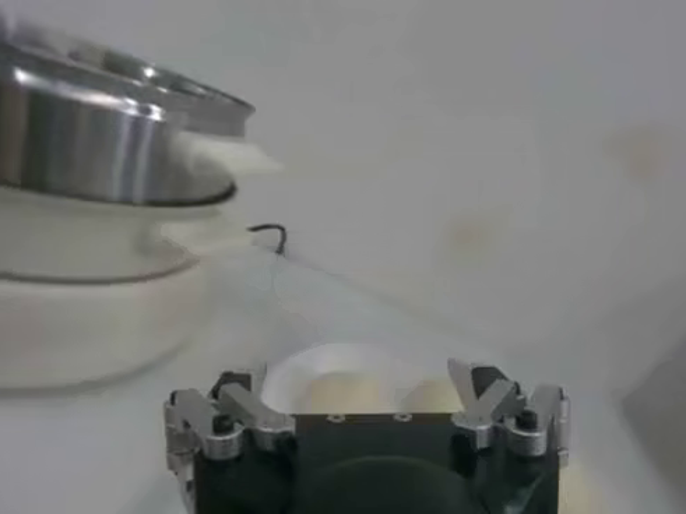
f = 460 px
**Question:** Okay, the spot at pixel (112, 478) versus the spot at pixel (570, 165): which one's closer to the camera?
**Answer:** the spot at pixel (112, 478)

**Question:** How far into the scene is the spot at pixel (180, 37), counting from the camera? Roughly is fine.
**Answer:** 73cm

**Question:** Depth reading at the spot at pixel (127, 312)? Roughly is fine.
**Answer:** 33cm

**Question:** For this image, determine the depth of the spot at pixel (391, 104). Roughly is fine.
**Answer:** 64cm

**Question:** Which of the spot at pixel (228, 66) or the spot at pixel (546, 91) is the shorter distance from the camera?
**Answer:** the spot at pixel (546, 91)

